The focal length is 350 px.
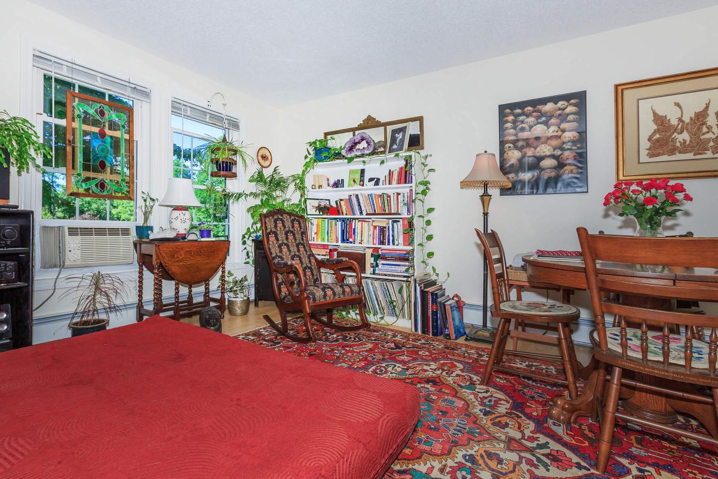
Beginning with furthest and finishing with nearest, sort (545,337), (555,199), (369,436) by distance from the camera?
(555,199), (545,337), (369,436)

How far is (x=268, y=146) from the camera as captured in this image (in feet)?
15.0

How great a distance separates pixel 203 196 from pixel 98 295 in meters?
1.44

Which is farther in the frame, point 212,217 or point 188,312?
point 212,217

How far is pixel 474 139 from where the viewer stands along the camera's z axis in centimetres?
335

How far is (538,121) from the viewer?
3037 millimetres

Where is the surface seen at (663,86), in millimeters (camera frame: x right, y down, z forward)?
(2268, -1140, 2609)

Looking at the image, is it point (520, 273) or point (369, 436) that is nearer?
point (369, 436)

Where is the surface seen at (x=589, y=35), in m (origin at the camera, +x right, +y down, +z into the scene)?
(1.88, -1.67, 2.86)

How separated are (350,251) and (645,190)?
2.41m

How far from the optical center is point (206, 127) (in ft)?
12.9

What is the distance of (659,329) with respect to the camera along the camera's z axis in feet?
6.59

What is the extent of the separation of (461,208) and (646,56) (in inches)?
70.3

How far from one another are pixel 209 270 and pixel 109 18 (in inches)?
84.4

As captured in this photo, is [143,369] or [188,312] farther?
[188,312]

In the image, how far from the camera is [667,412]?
1588 millimetres

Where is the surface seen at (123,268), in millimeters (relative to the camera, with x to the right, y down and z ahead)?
(-2110, 260, 3137)

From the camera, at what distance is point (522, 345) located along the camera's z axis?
2803 millimetres

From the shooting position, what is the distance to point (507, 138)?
10.4 feet

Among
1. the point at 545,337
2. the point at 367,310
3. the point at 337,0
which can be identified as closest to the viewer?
the point at 545,337

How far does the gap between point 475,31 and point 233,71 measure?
237cm

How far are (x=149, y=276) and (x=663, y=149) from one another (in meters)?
4.45

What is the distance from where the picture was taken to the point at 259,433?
2.39ft
